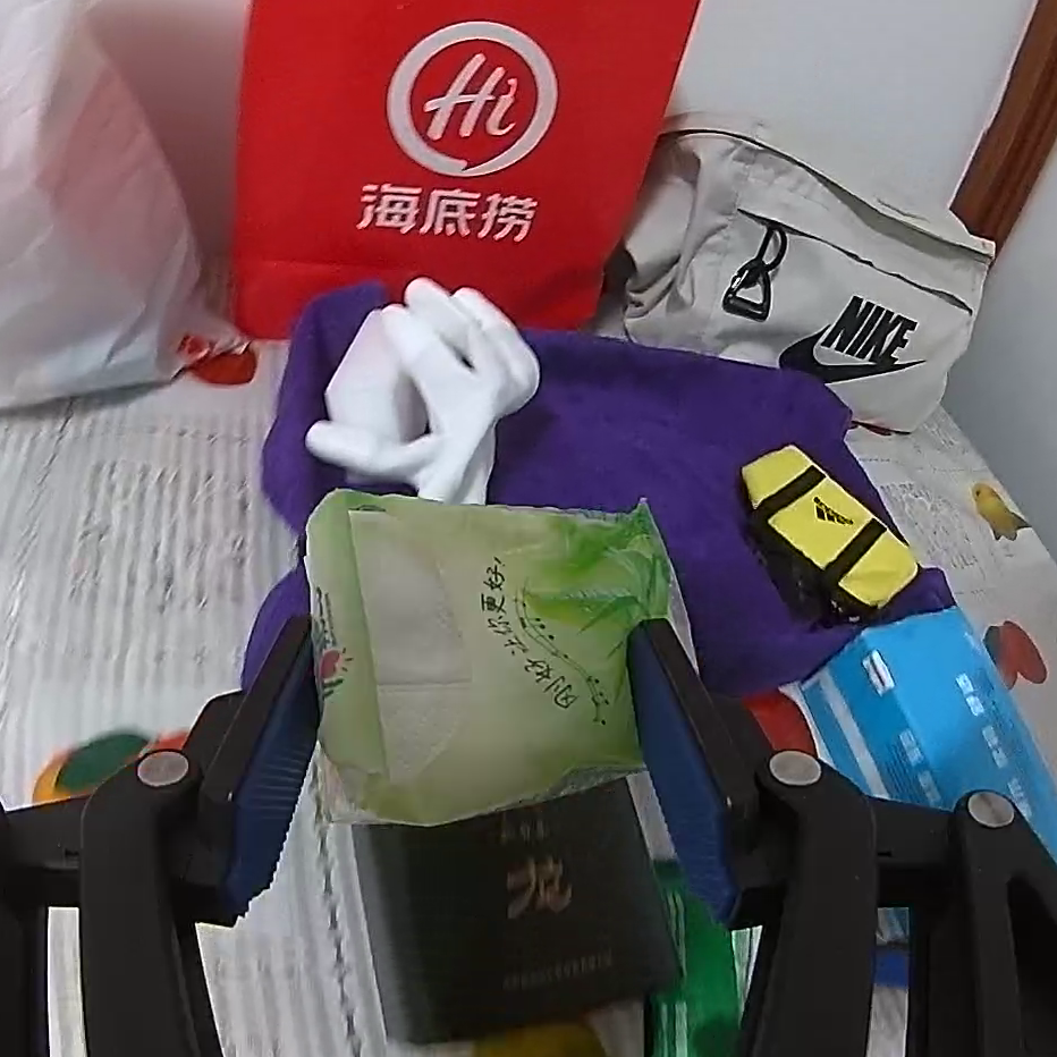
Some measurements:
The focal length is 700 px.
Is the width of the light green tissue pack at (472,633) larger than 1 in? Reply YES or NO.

YES

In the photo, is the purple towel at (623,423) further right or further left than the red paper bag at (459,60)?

right

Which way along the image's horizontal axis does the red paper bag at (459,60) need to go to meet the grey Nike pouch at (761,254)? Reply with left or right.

right

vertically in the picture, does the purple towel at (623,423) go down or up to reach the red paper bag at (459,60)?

up

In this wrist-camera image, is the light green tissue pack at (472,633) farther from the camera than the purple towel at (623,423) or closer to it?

closer

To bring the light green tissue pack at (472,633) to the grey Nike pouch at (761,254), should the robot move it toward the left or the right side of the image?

right

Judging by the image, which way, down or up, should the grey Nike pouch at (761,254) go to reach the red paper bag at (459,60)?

up

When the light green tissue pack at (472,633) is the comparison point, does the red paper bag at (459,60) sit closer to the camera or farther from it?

farther

